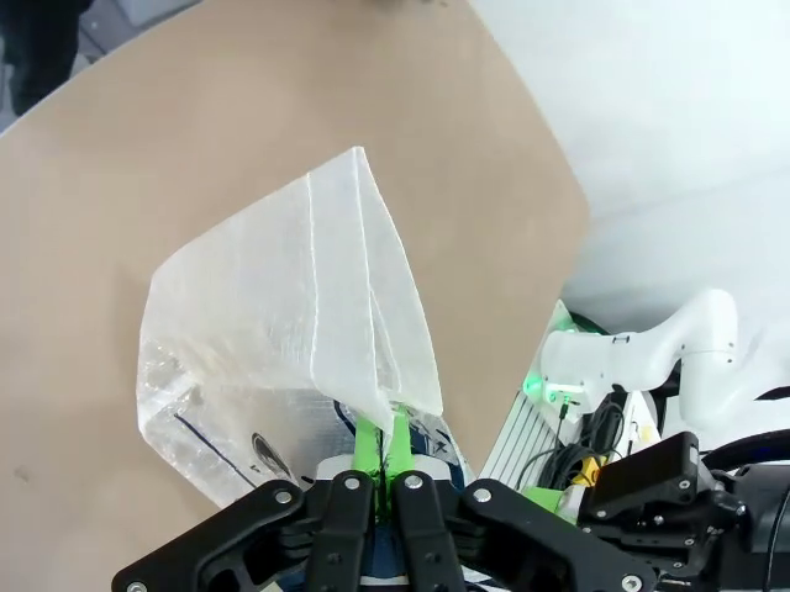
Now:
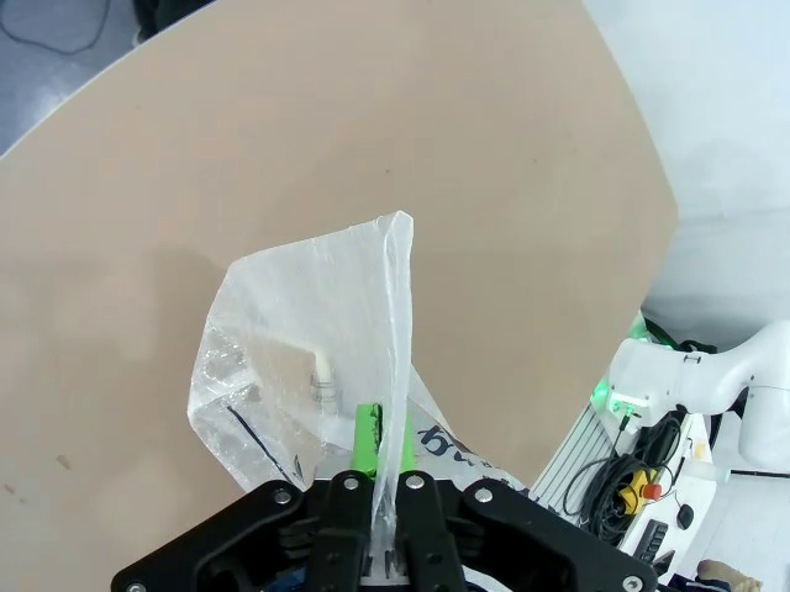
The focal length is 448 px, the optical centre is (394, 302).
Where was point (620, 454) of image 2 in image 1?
[565, 444]
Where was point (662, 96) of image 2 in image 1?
[565, 101]
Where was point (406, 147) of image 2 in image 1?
[318, 158]
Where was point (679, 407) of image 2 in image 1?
[616, 387]
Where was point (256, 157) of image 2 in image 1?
[182, 173]
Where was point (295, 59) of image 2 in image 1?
[213, 85]
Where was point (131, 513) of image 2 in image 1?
[90, 525]
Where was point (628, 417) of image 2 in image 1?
[567, 405]
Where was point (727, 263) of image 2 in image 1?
[648, 253]
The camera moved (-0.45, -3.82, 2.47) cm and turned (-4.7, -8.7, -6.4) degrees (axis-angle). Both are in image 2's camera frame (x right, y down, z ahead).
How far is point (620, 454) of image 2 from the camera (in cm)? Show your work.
In image 1: (565, 444)
Lens distortion: too large to triangulate
Depth ≈ 82.7 cm
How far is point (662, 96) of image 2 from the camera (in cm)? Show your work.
In image 1: (565, 101)
Lens distortion: too large to triangulate
Depth ≈ 93.6 cm
